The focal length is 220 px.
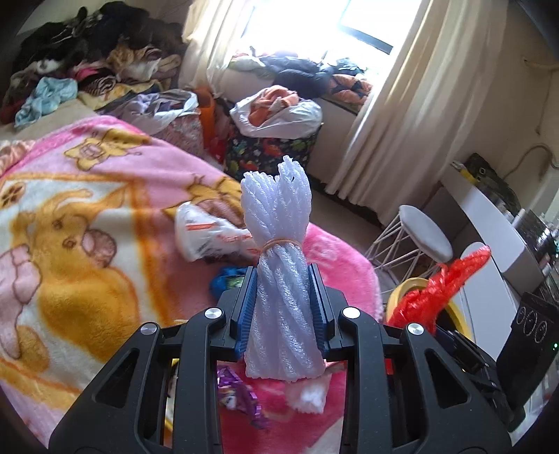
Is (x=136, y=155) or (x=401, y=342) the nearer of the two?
(x=401, y=342)

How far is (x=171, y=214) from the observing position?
0.928ft

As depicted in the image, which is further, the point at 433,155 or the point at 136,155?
the point at 433,155

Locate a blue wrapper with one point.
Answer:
[227, 279]

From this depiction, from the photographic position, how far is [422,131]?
1032 millimetres

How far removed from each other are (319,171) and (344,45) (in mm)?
1379

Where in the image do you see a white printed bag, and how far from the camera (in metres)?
[206,231], 0.242 metres

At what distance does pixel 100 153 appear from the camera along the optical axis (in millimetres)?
342

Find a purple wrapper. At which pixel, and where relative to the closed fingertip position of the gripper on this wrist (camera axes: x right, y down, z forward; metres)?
[238, 395], offset (-0.035, 0.113, 0.007)

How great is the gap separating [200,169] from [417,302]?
0.415 meters

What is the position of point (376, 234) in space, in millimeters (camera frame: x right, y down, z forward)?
(699, 90, 1447)

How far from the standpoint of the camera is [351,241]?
4.255 feet

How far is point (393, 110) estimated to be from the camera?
1.009 meters

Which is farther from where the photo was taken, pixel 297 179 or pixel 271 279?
pixel 297 179

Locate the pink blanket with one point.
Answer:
(87, 217)

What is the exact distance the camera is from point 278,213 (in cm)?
14.0

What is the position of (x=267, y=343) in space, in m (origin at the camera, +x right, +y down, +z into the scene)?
(-0.006, 0.061, 0.096)

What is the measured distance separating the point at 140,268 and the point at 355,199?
1387 millimetres

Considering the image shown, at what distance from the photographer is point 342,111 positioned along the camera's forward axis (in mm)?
1234

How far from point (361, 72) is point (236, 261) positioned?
1554 mm

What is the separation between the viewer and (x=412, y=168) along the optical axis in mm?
1144
